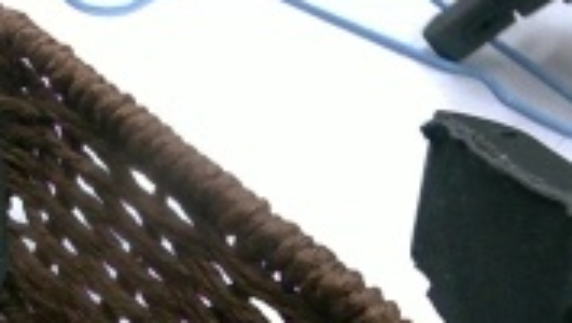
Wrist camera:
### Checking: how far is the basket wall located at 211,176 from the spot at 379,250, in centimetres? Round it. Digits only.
17

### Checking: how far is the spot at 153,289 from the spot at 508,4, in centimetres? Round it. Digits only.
27

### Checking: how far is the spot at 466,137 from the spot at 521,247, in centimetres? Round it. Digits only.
2

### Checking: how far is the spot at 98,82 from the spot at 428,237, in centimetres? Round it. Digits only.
8

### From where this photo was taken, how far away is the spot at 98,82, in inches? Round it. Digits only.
6

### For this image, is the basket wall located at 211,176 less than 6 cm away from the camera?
no

